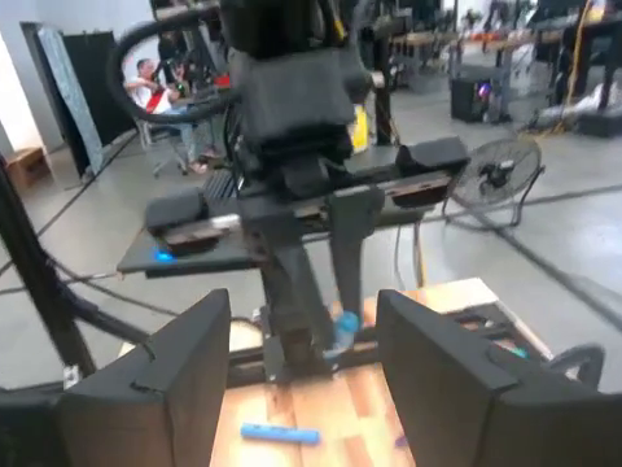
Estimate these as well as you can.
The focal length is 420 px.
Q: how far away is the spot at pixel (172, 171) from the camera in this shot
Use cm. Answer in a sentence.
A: Seen from the camera, the spot at pixel (172, 171) lies at a depth of 490 centimetres.
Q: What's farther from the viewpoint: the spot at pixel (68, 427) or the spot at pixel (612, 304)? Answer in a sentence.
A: Between the spot at pixel (68, 427) and the spot at pixel (612, 304), the object deeper in the scene is the spot at pixel (612, 304).
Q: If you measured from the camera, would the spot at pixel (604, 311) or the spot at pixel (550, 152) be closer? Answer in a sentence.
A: For the spot at pixel (604, 311) versus the spot at pixel (550, 152), closer to the camera is the spot at pixel (604, 311).
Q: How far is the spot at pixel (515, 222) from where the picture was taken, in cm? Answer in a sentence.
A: The image puts the spot at pixel (515, 222) at a depth of 289 centimetres.
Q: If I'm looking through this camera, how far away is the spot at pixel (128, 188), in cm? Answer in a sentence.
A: The camera is separated from the spot at pixel (128, 188) by 455 centimetres.
